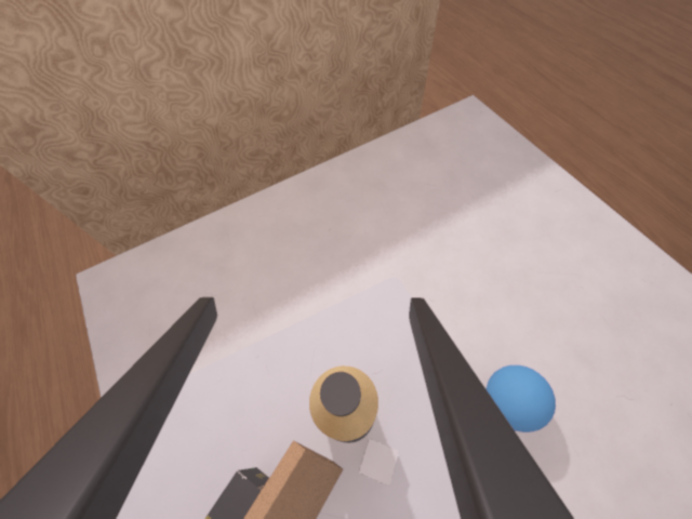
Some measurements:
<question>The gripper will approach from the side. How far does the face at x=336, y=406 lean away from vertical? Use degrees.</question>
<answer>around 90°</answer>
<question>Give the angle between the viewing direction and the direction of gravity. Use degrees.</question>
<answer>around 29°</answer>
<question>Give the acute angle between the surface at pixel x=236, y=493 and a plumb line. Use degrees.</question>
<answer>around 90°</answer>
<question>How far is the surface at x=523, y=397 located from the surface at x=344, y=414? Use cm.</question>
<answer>around 20.0 cm</answer>
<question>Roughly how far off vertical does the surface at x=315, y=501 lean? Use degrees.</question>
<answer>around 19°</answer>
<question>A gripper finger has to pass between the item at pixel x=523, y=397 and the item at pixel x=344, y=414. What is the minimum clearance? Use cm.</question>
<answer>around 12.0 cm</answer>
